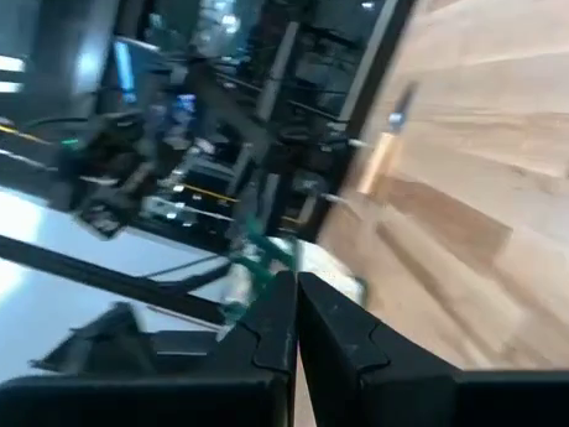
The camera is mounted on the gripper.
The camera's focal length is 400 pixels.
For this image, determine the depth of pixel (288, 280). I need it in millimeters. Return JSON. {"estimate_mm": 98}
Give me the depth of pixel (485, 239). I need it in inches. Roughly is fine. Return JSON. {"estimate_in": 13}
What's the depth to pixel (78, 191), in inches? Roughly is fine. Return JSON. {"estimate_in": 20}
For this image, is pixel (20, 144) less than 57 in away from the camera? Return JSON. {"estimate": false}
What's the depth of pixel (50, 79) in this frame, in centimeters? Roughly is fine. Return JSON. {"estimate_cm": 357}
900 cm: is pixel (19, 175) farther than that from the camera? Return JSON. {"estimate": false}
